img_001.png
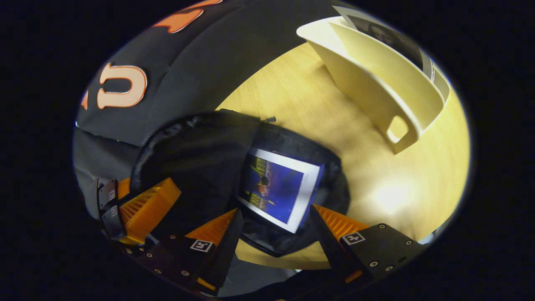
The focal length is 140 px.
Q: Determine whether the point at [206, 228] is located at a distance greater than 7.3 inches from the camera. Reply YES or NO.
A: NO
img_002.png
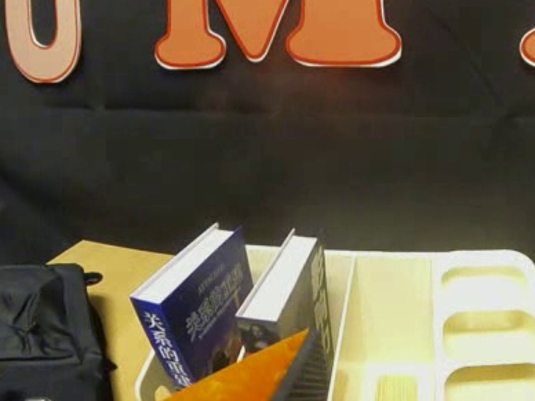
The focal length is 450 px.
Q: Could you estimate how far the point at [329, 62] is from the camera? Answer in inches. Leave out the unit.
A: 21.6
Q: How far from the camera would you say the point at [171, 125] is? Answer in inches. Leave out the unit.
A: 26.9
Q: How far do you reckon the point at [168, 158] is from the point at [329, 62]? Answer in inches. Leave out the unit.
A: 12.7
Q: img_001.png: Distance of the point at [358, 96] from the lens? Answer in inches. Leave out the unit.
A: 6.8
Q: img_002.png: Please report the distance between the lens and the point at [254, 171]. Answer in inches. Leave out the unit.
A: 26.6
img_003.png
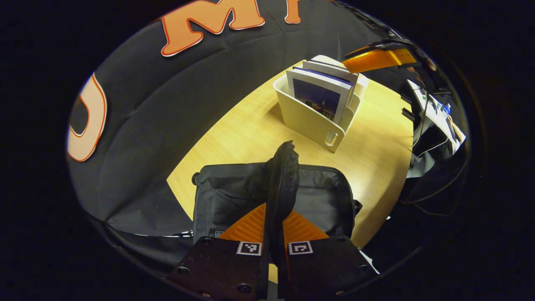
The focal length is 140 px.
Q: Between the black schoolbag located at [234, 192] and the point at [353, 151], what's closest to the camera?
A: black schoolbag located at [234, 192]
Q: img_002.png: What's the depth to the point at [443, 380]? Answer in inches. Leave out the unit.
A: 11.7
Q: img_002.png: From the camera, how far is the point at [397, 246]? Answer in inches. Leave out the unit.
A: 26.4
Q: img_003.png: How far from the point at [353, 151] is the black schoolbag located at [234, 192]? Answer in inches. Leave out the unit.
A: 15.7
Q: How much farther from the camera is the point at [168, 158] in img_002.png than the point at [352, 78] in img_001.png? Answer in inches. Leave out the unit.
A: 22.9
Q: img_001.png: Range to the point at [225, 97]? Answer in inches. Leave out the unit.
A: 20.3
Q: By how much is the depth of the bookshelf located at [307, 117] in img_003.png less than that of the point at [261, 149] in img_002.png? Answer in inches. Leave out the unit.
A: 12.0
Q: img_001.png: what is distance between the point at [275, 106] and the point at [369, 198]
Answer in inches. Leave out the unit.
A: 13.5
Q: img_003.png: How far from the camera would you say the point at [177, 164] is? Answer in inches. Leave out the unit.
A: 20.2
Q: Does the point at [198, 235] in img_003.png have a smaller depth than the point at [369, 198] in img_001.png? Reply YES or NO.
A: NO
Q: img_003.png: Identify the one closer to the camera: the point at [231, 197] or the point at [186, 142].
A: point at [231, 197]
